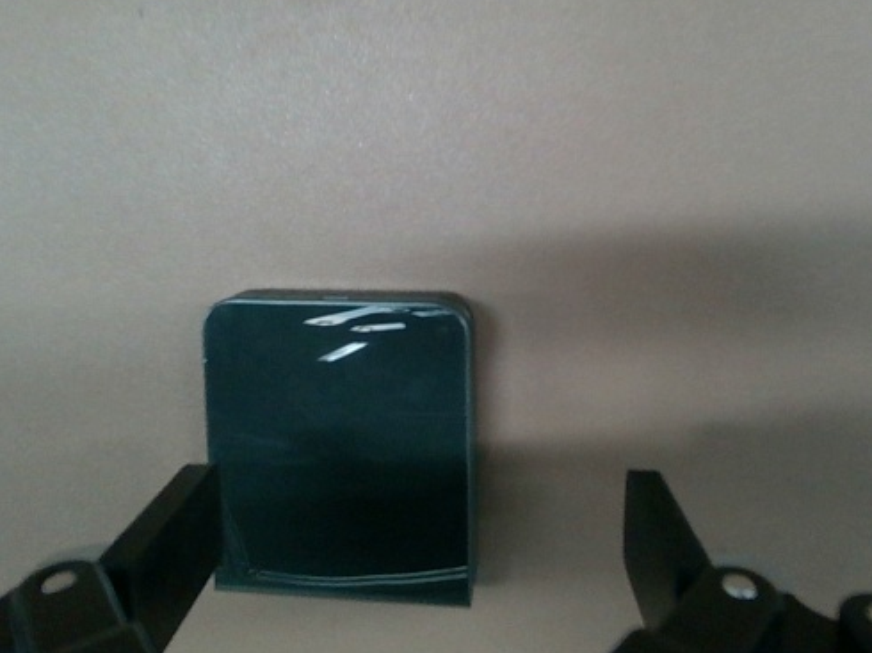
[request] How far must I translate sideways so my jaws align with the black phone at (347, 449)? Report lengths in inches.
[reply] 0.9 inches left, roughly.
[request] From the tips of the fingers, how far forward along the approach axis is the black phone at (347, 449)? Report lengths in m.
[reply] That'd be 0.021 metres.
